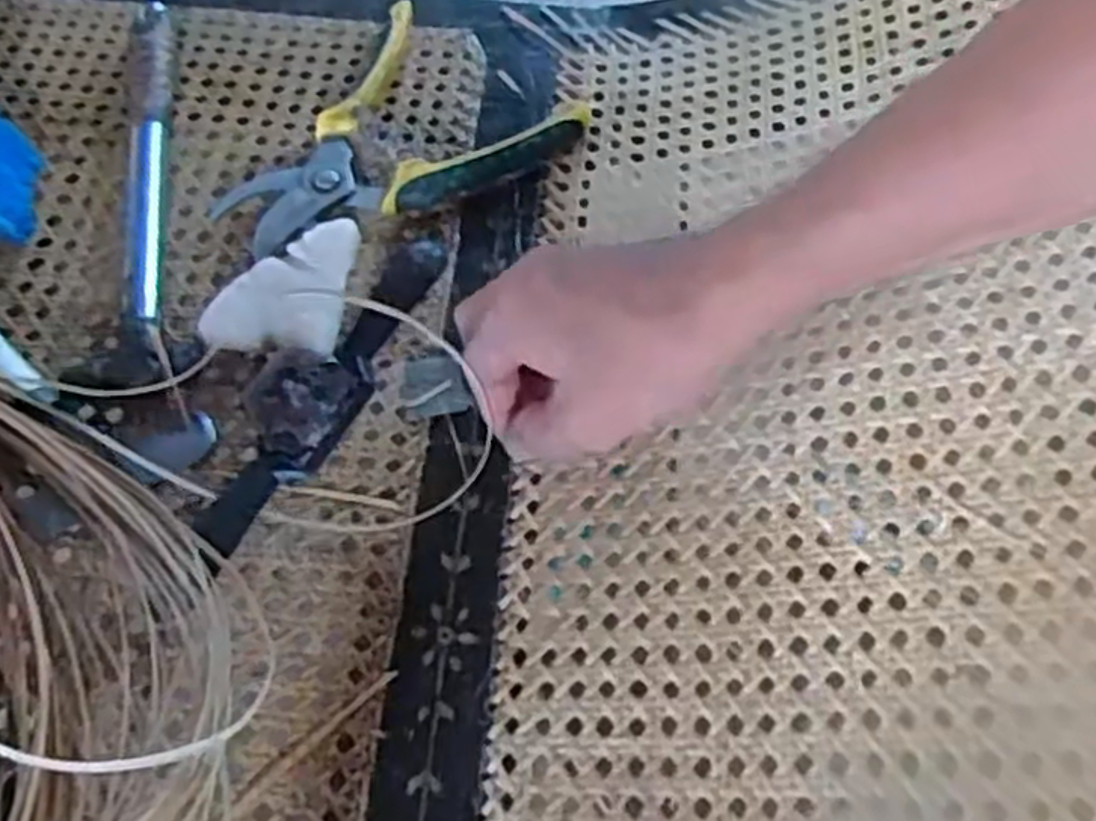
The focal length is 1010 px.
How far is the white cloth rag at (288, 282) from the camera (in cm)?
48.6
